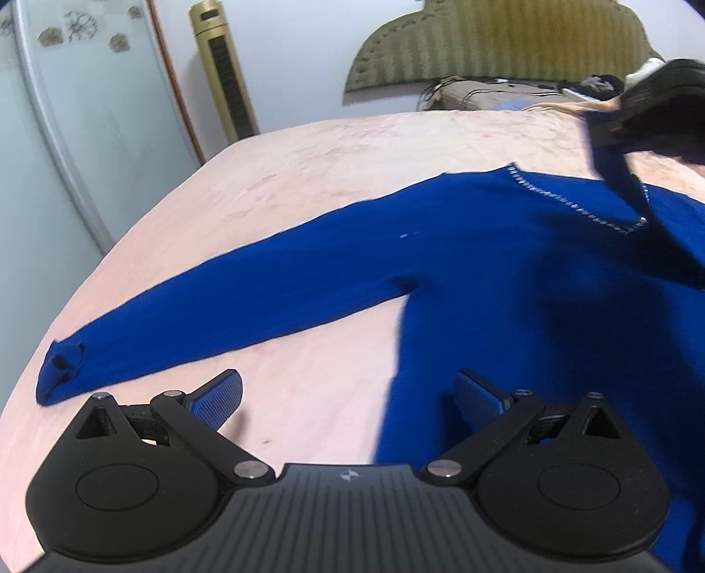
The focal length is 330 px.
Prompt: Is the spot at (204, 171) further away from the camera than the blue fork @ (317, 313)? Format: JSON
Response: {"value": null}

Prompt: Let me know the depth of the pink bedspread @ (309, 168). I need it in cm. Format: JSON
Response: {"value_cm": 45.1}

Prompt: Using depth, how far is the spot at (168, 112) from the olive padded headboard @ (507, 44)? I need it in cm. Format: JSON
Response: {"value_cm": 151.5}

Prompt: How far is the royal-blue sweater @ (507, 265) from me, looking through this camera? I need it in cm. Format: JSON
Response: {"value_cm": 22.7}

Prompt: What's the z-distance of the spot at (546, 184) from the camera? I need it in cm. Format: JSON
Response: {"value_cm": 31.2}

